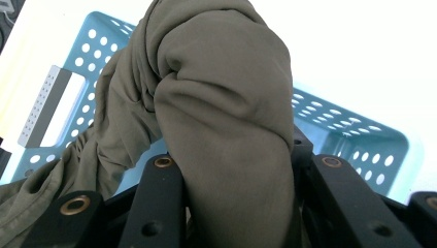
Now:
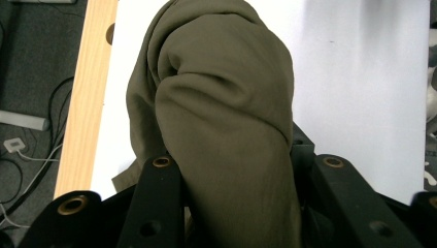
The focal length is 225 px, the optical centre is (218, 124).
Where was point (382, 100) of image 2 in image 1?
out of view
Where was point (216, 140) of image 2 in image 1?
moved
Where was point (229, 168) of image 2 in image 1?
moved
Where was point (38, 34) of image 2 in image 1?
out of view
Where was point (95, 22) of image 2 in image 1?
out of view
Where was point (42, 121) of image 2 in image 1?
out of view
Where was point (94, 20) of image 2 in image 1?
out of view
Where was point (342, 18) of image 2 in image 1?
out of view
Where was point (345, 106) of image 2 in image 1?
out of view
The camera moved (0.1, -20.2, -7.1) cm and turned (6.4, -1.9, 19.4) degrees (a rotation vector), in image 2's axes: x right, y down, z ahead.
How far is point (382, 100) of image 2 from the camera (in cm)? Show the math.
Match in image 1: out of view, so can't triangulate
Estimated depth ≈ 30.3 cm
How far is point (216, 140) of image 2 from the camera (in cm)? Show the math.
Match in image 1: it moved, so can't triangulate
Estimated depth ≈ 7.6 cm
